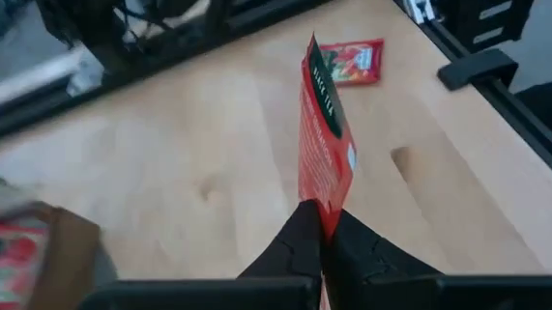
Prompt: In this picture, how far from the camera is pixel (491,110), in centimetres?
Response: 24.6 centimetres.

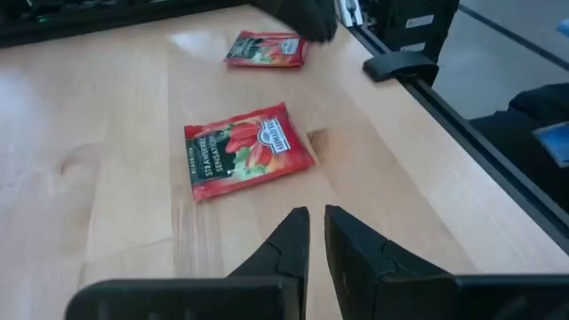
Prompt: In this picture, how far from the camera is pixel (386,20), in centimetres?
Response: 42.3 centimetres.

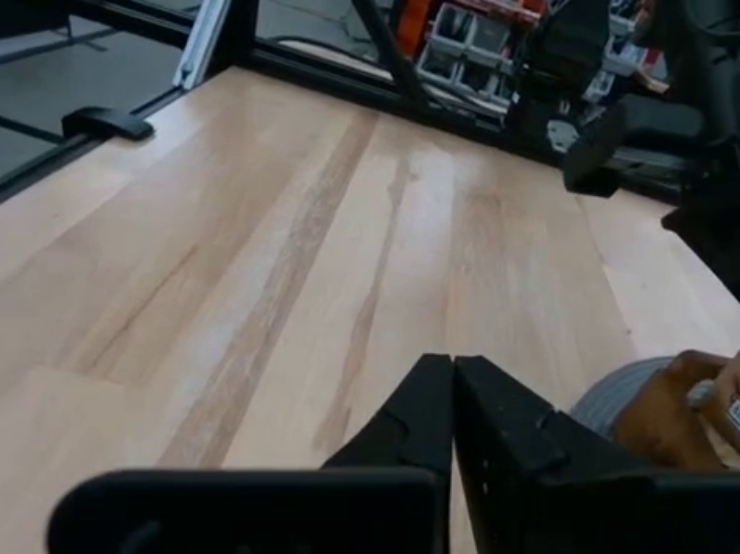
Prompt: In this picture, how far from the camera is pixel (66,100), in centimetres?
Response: 219.5 centimetres.

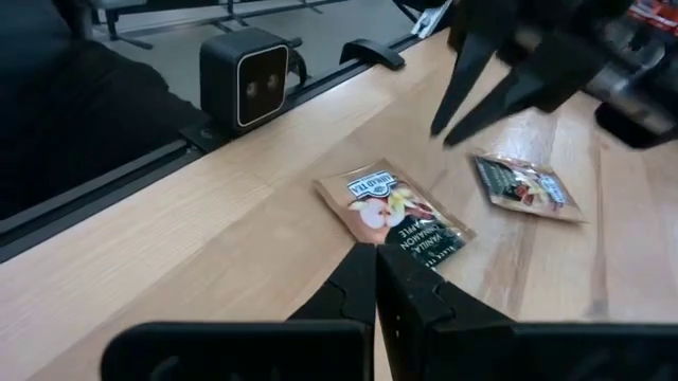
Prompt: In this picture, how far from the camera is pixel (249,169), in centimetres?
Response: 19.5 centimetres.

